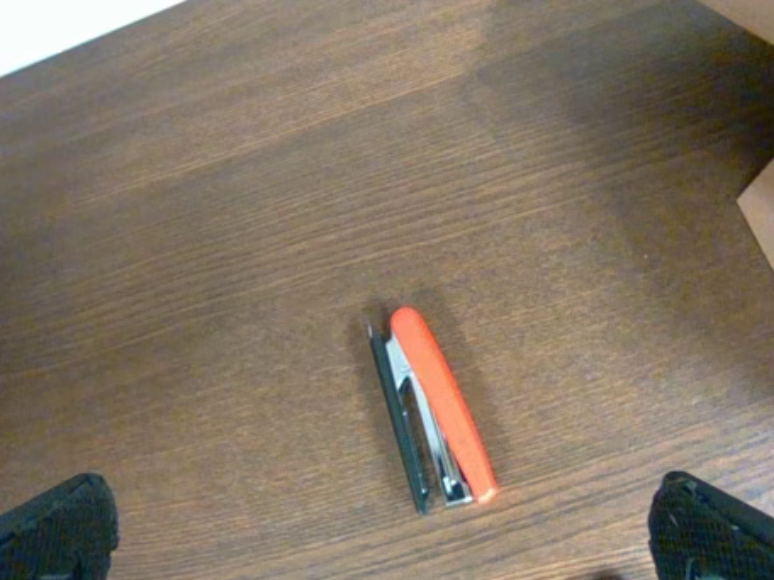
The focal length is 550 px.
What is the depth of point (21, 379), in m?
0.357
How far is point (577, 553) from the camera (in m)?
0.261
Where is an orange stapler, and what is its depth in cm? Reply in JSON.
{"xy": [411, 363], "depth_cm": 27.8}
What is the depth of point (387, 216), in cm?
32.9
